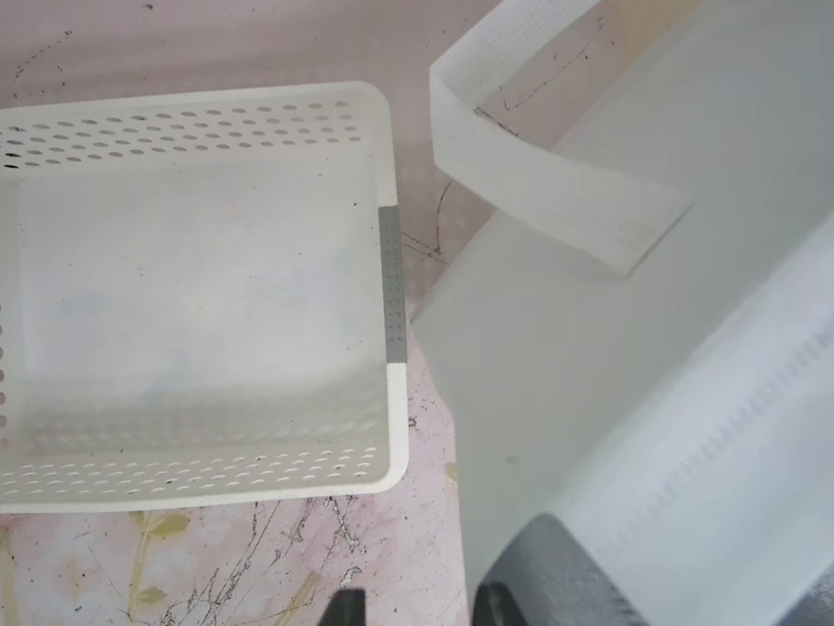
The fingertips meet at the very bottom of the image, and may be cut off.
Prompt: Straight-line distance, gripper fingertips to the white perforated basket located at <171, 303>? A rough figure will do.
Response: 332 mm.

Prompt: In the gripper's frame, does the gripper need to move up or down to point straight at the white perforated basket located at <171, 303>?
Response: Down.

